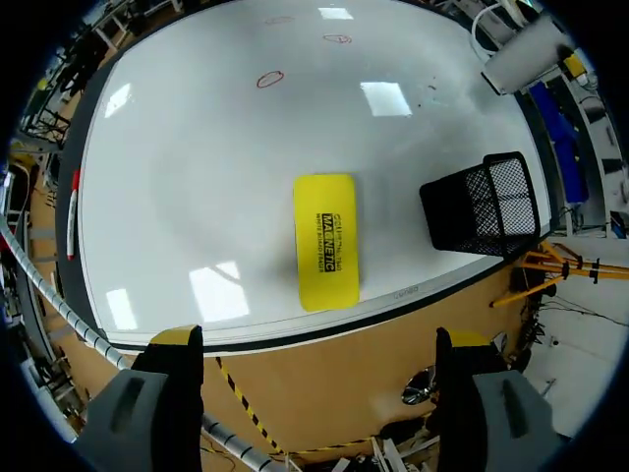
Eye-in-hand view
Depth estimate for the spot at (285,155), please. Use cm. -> About 18.2 centimetres.
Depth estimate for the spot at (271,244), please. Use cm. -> About 18.3 centimetres.
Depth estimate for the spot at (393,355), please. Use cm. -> About 103.0 centimetres.
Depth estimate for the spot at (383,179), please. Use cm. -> About 19.2 centimetres.
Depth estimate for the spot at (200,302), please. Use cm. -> About 17.7 centimetres.
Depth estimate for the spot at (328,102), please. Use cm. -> About 18.5 centimetres.
